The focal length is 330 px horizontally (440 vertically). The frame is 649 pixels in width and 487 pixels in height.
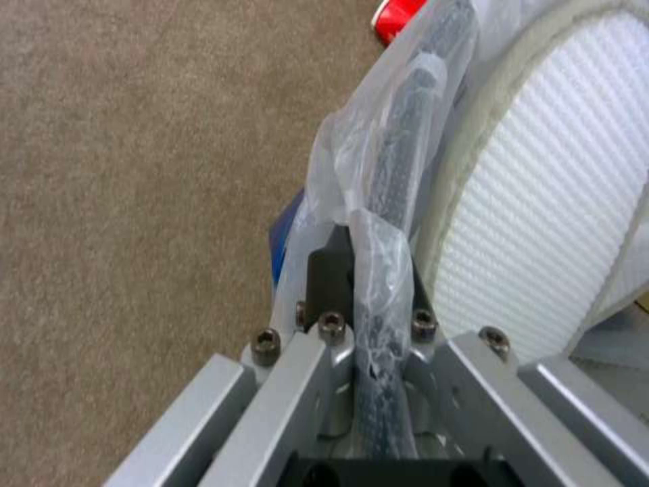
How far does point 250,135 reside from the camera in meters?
0.377

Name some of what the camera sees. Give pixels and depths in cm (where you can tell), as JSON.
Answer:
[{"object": "plastic bag", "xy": [351, 183], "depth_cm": 11.8}, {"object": "ribbed white insole", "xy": [547, 195]}]

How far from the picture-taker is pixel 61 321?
0.288 m

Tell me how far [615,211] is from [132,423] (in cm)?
36.7

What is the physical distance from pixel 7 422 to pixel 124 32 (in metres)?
0.302

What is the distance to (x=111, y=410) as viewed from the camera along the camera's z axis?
0.286 metres

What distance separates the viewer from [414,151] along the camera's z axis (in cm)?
11.0

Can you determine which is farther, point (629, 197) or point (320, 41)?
point (320, 41)

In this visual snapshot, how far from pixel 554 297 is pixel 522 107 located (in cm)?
9.0

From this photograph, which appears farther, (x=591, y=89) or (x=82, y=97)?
(x=82, y=97)

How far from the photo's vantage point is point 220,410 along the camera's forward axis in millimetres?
71

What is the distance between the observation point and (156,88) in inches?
13.96

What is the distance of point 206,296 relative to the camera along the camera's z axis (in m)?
0.329

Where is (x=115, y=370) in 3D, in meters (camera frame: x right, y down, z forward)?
(-0.188, 0.085, 0.293)

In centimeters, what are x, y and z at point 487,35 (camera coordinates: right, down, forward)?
(6.3, -6.1, 12.5)

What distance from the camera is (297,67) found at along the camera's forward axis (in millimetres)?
414

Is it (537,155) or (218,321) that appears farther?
(218,321)

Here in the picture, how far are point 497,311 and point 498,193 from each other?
0.049m
